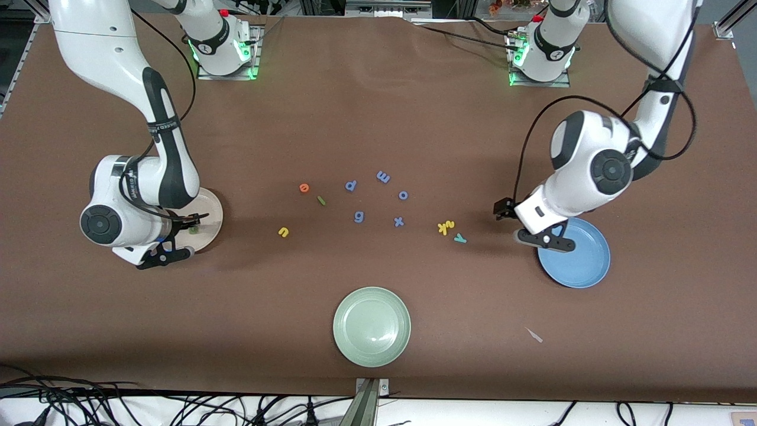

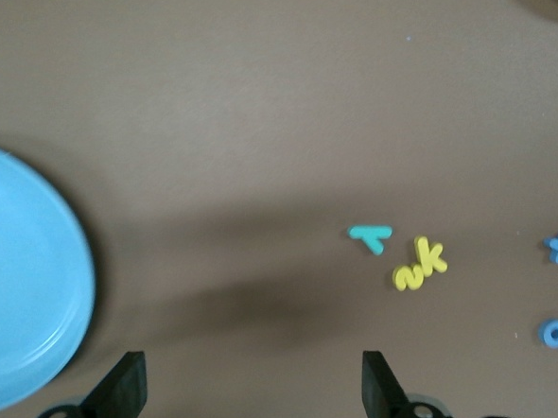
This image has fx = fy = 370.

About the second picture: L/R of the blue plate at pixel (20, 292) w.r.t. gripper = left
